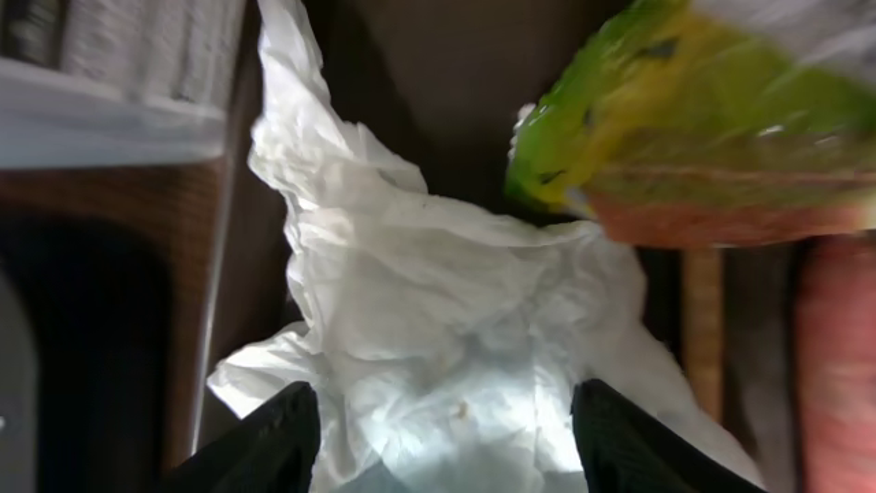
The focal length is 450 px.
[request] If the image were cropped to keep only x >= width / 2, would the yellow-green wrapper at (698,123) be cut out?
[reply] no
[request] Pulling the yellow-green wrapper at (698,123) to centre it in the picture: is the leading edge its right or left side?
[reply] left
